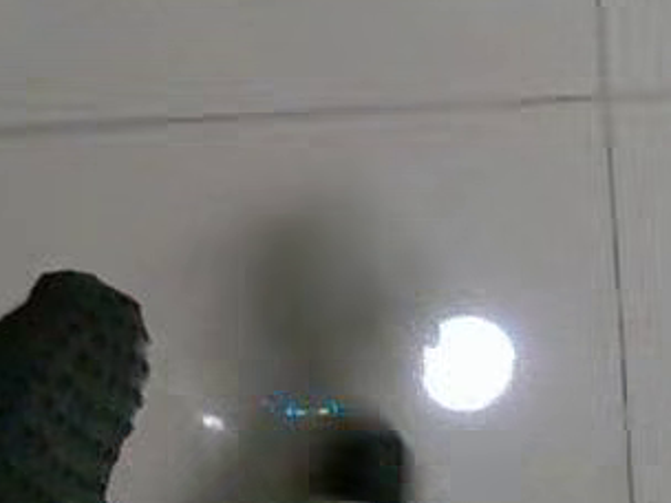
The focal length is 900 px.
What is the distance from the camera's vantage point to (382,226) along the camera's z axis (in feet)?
2.17

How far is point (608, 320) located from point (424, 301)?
134 millimetres

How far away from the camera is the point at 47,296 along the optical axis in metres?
0.10

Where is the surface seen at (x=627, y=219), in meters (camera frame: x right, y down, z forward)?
(0.215, -0.024, 0.648)

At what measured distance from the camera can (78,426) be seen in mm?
85

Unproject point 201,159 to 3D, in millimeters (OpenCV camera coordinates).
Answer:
(-99, -68, 673)

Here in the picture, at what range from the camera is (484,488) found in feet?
2.11

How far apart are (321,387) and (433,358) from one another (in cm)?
8.5

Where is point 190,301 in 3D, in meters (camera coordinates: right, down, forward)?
(-0.106, 0.037, 0.667)

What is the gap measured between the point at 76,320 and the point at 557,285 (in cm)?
58.7

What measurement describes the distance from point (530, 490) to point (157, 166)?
0.36 meters

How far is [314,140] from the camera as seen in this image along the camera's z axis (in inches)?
26.33

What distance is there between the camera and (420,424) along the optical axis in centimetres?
65.0

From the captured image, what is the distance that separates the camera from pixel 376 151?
66.6cm

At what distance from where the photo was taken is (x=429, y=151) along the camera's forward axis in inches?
26.12

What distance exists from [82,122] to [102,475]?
24.71 inches

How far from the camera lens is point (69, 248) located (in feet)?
2.22
